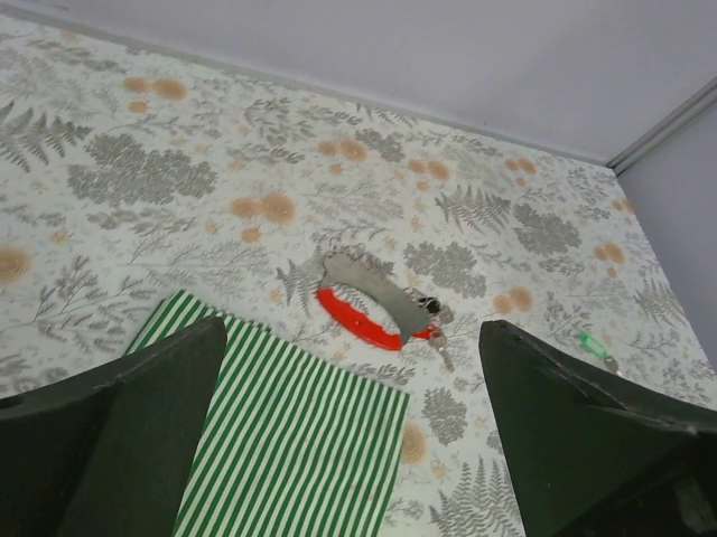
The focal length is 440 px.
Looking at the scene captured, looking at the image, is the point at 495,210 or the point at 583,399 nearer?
the point at 583,399

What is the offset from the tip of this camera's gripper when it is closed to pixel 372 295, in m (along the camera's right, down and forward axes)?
(0.017, 0.008, 0.382)

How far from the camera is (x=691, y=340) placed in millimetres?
741

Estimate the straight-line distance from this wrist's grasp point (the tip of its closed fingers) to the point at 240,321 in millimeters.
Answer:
307

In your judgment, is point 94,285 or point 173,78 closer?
point 94,285

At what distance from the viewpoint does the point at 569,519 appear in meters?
0.089

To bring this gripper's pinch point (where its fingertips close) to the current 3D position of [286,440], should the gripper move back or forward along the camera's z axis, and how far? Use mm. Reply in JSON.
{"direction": "forward", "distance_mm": 255}

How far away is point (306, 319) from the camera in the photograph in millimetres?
483

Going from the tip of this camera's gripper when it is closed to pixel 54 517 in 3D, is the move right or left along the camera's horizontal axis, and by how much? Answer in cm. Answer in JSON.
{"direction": "left", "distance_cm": 4.6}

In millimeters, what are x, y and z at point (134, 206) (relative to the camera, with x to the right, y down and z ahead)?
(-246, -74, 470)

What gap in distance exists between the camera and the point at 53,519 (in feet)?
0.231

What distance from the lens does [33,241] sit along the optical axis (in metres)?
0.412

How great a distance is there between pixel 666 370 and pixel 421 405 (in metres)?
0.454

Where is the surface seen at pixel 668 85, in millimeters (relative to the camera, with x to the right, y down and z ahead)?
(563, -347, 790)

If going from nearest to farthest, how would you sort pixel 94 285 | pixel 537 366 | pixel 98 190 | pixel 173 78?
pixel 537 366
pixel 94 285
pixel 98 190
pixel 173 78

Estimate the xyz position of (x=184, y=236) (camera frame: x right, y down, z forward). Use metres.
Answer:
(-0.193, -0.041, 0.474)

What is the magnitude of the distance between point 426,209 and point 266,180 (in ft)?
0.772

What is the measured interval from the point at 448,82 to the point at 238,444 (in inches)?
25.20

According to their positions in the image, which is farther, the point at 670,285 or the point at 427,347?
the point at 670,285

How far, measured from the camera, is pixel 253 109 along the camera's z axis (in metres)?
0.607

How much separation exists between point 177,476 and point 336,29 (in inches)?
25.79

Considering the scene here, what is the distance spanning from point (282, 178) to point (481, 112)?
1.409ft

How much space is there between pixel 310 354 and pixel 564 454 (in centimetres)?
37.5

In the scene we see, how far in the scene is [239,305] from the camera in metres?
0.460

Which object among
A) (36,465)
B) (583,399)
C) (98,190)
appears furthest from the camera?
(98,190)

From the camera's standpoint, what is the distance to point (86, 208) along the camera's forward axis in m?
0.447

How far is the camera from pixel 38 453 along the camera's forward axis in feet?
0.209
